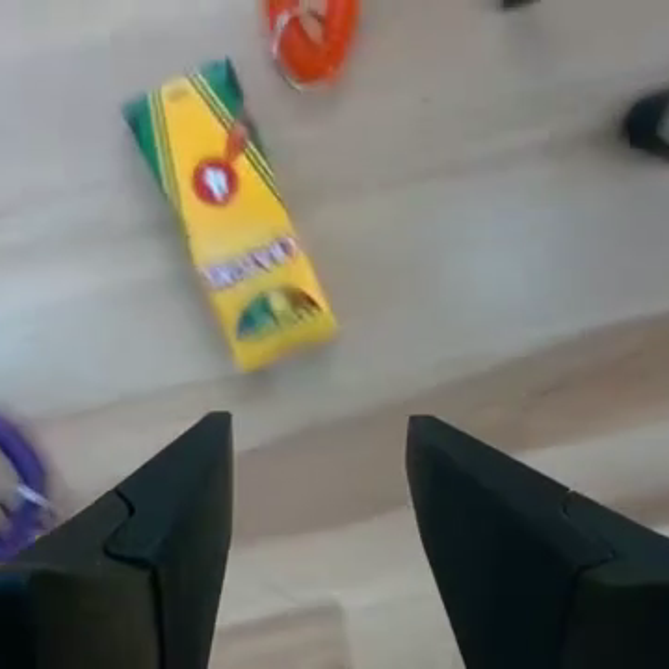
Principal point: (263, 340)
The orange coil's position minus the fingertip position, in camera axes x forward, y left, z up, units of inches: what is it? (3.5, -0.2, 4.4)
Find the yellow Crayola crayon packet in the camera frame (x forward, y left, z up) and report its coordinates in inches. (7.6, 0.9, 2.7)
